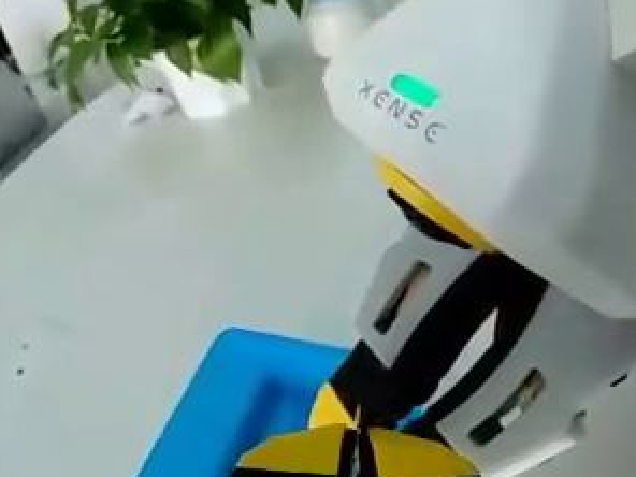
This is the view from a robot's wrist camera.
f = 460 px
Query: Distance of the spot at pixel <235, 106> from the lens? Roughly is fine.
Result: It's 0.65 m away.
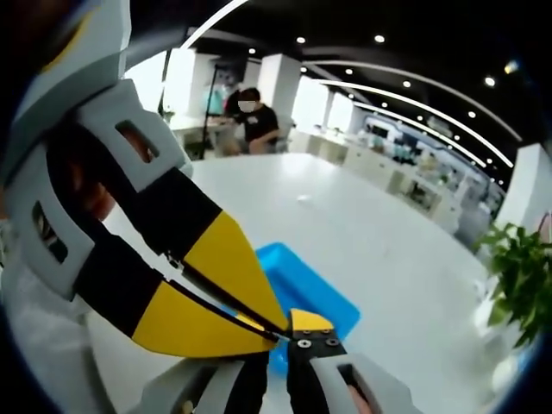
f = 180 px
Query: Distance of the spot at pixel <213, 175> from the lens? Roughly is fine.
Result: It's 0.61 m away.
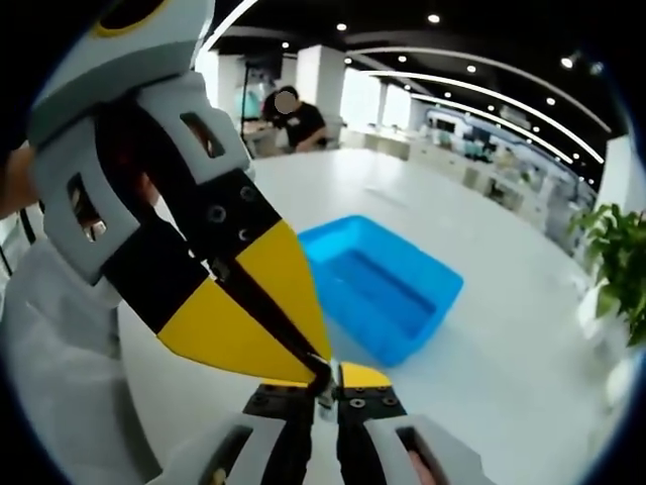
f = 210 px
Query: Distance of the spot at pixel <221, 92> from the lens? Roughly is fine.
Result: It's 2.44 m away.
